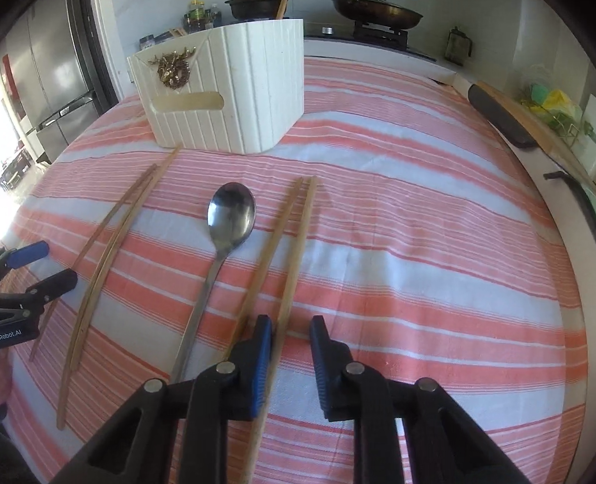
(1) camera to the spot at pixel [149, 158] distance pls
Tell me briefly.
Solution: Roughly 22.3 cm from the viewpoint.
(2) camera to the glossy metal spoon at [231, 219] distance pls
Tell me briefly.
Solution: Roughly 14.8 cm from the viewpoint.
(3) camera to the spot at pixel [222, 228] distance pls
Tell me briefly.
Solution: Roughly 14.8 cm from the viewpoint.
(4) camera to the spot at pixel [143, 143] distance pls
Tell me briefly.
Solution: Roughly 24.6 cm from the viewpoint.
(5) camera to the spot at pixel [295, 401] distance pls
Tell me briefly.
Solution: Roughly 10.0 cm from the viewpoint.
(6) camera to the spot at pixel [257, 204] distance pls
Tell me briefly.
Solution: Roughly 17.5 cm from the viewpoint.
